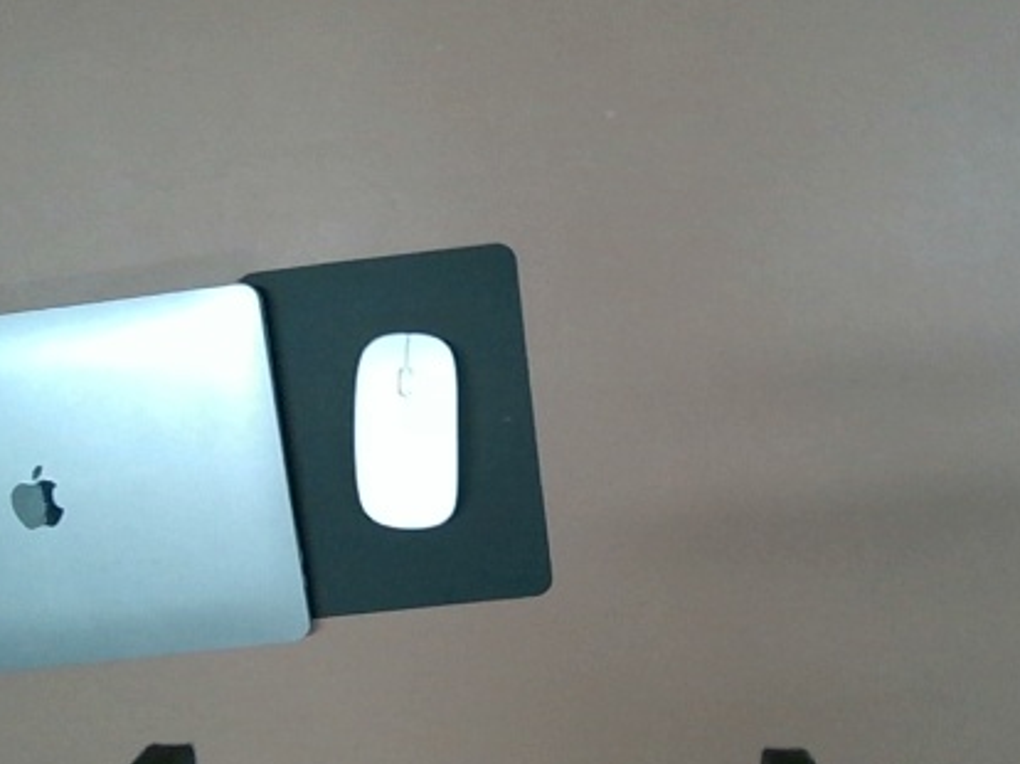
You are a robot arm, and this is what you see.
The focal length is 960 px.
(1) If the robot exchanged the positions of the white mouse at pixel (402, 430) and the laptop at pixel (38, 486), would the white mouse at pixel (402, 430) appear on the right or left of the laptop at pixel (38, 486)?
a) right
b) left
Solution: b) left
(2) Reading the picture like a line of English text, which of the laptop at pixel (38, 486) or the white mouse at pixel (402, 430) would you reach first?
a) the white mouse
b) the laptop
Solution: b) the laptop
